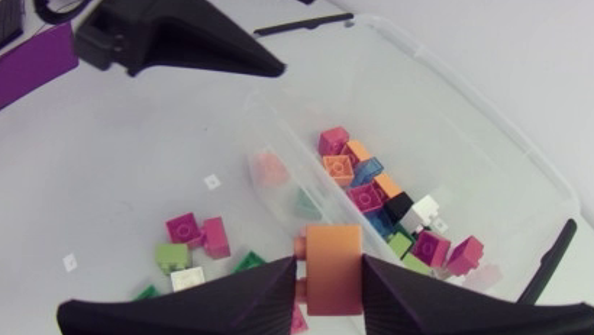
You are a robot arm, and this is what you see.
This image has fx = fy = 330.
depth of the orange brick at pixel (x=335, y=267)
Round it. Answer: 10 centimetres
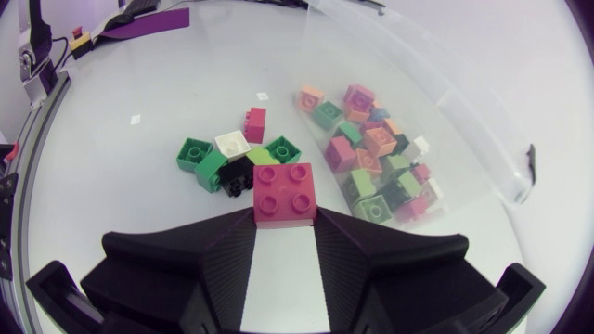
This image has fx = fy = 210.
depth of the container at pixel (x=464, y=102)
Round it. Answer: 7 centimetres
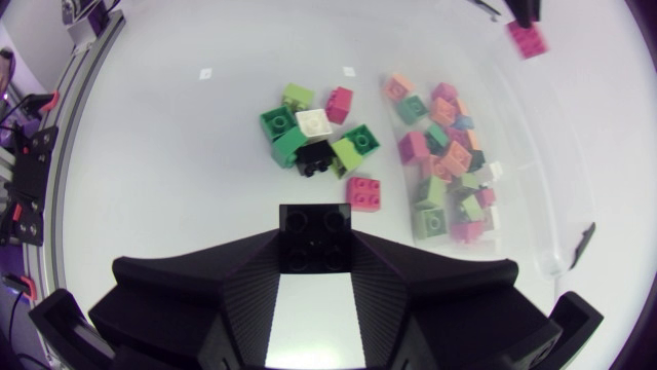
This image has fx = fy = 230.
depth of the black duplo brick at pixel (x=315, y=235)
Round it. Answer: 10 centimetres
